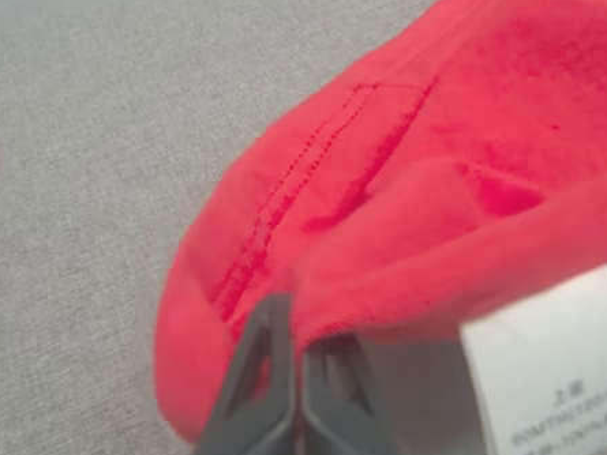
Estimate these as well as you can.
<question>Is it more than 6.8 cm from the camera to the white care label at (551, 379)? (Y/N)</question>
<answer>Y.</answer>
<question>how far the surface at (231, 91) from the white care label at (551, 379)
Measure in centimetres.</question>
<answer>16.6 cm.</answer>
<question>Tell me which of the surface at (179, 60) and the surface at (448, 405) is more distant from the lens.</question>
<answer>The surface at (179, 60).</answer>
<question>Which is the more faraway one, the surface at (142, 19) or the surface at (127, 151)?</question>
<answer>The surface at (142, 19).</answer>
<question>distance from the surface at (179, 60) to the surface at (142, 19), in centimetres?</question>
<answer>4.4 cm.</answer>
<question>What distance separates the surface at (231, 91) from the camera, in centimetres?</question>
<answer>23.6 cm.</answer>
<question>Along the viewing direction, how far away is the surface at (90, 101), in centimetres?</question>
<answer>25.0 cm.</answer>
